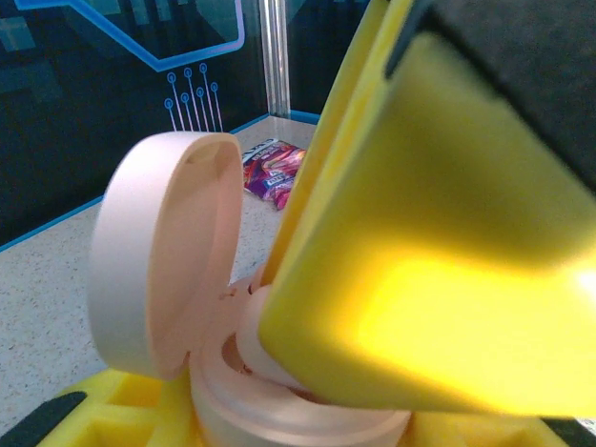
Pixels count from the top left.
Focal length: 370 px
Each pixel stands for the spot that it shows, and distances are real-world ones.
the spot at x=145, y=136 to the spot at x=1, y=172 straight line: 21.2 centimeters.
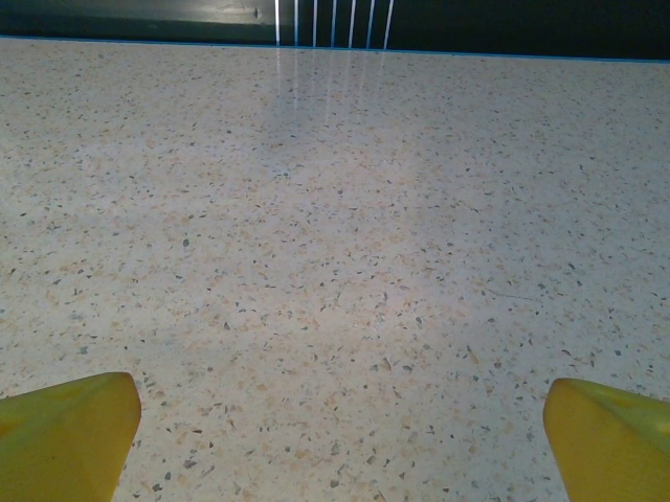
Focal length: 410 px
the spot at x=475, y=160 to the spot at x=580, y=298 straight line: 11.9 centimeters.
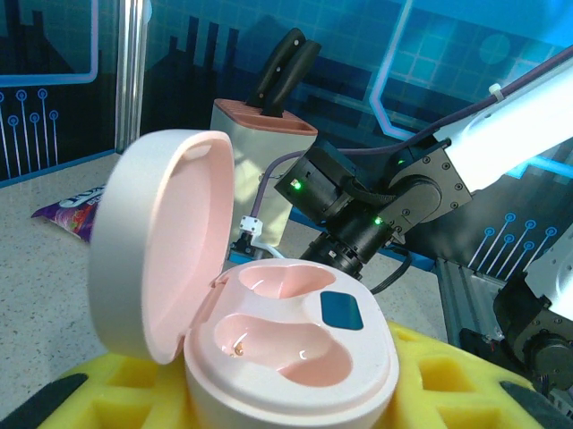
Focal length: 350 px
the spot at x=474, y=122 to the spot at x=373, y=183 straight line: 10.4 centimeters.
